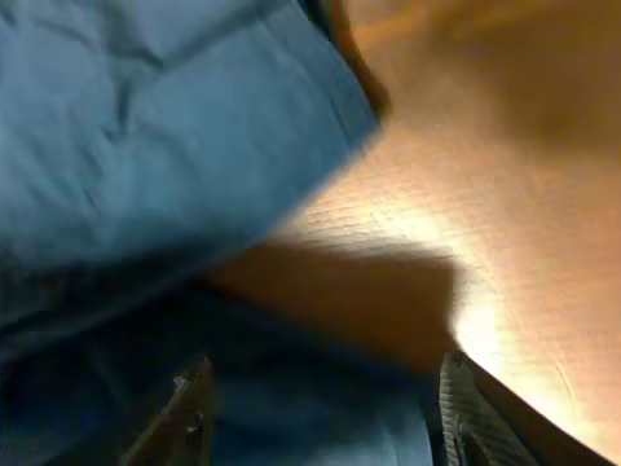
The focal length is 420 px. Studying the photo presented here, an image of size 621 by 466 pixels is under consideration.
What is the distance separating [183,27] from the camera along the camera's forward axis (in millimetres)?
169

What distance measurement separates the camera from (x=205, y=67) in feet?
0.564

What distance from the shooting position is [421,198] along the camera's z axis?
0.158 m

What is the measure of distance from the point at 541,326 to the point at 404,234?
62 millimetres

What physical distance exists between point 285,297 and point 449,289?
0.074 metres

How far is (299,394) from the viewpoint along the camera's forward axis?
0.185 metres

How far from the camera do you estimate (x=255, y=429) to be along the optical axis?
0.588ft

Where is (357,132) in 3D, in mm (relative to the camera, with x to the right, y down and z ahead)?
(18, -38, 160)

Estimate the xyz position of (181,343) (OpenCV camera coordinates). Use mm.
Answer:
(-63, 55, 209)

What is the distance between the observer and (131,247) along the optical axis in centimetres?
21.1

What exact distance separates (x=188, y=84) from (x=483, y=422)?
16.3 centimetres

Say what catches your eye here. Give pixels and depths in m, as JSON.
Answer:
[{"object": "short trousers", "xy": [84, 143], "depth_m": 0.203}, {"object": "worktop", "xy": [536, 233], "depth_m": 0.147}]

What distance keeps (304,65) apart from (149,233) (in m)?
0.110

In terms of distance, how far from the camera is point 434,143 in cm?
15.1

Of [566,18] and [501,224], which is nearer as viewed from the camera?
[566,18]

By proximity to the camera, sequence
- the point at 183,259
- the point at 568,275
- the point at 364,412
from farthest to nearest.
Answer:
the point at 183,259 > the point at 364,412 > the point at 568,275

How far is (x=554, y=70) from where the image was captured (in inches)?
5.13

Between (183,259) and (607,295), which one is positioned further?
(183,259)
